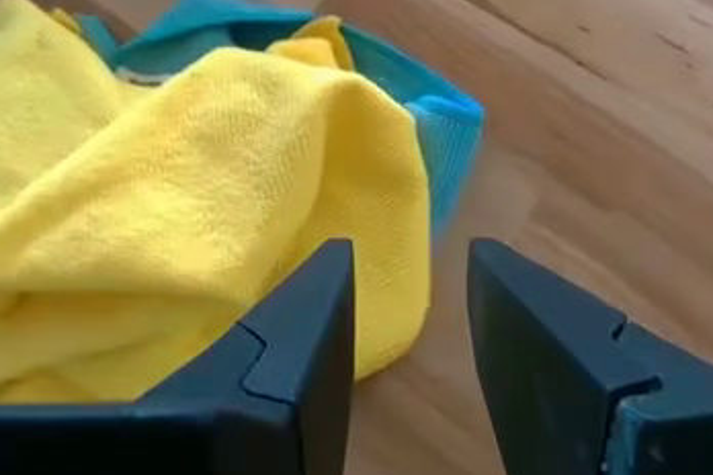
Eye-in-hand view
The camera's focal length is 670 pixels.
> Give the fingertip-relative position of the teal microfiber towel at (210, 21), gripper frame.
left by 0.069m, up by 0.013m, forward by 0.163m
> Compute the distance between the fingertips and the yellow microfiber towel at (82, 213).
around 0.124m
